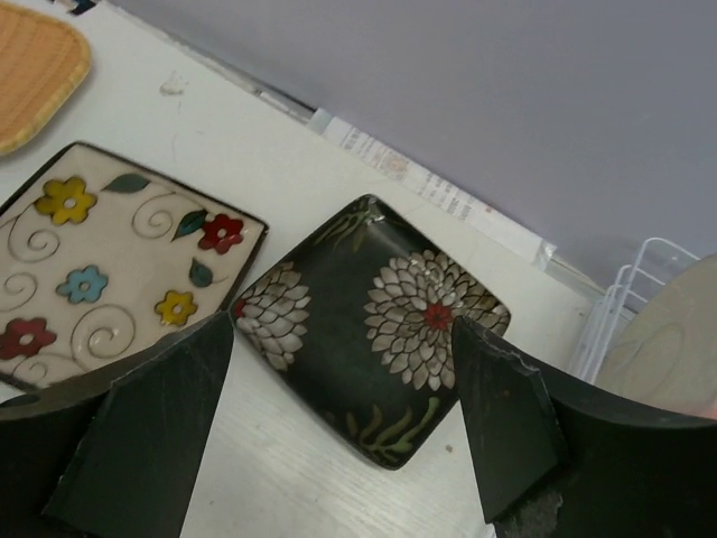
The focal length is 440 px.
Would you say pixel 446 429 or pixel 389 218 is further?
pixel 389 218

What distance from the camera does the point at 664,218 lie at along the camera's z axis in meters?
0.407

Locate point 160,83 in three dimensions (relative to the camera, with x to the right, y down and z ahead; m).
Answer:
(-0.222, -0.215, 0.488)

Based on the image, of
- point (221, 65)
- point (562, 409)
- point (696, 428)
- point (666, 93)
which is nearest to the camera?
point (696, 428)

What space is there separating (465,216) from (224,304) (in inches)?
11.17

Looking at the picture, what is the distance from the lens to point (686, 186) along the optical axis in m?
0.374

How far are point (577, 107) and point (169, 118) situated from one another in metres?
0.404

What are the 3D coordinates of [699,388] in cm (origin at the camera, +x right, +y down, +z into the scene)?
(20.2, 6.7, 25.7)

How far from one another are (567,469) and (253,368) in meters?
0.334

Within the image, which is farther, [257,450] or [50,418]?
[257,450]

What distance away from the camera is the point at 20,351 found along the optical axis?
0.335m

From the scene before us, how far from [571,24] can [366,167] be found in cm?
23.3

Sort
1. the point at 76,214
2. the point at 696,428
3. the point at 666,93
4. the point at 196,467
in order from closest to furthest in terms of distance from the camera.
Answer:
the point at 696,428, the point at 196,467, the point at 666,93, the point at 76,214

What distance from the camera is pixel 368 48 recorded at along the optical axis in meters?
0.435

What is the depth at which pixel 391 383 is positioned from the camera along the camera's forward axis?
0.381 m

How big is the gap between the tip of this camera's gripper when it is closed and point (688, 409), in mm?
236

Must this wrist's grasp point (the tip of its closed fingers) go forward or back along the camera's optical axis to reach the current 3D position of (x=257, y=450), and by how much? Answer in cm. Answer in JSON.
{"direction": "forward", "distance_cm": 20.0}

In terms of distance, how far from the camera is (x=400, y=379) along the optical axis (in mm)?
384

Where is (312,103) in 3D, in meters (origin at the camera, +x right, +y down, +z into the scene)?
(-0.057, -0.209, 0.533)

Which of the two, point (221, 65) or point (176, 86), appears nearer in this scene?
point (176, 86)

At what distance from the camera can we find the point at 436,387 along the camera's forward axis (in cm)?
38.2

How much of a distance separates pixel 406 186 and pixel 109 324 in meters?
0.331

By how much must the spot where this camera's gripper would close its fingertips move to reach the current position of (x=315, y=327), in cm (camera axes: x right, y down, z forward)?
(-3.2, 3.0, 24.1)

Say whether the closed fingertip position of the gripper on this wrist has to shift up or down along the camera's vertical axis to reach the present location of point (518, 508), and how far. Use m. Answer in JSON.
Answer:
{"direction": "down", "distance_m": 0.031}

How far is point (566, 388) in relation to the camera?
86 mm

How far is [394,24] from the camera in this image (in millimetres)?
400

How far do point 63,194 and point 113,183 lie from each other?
1.72 inches
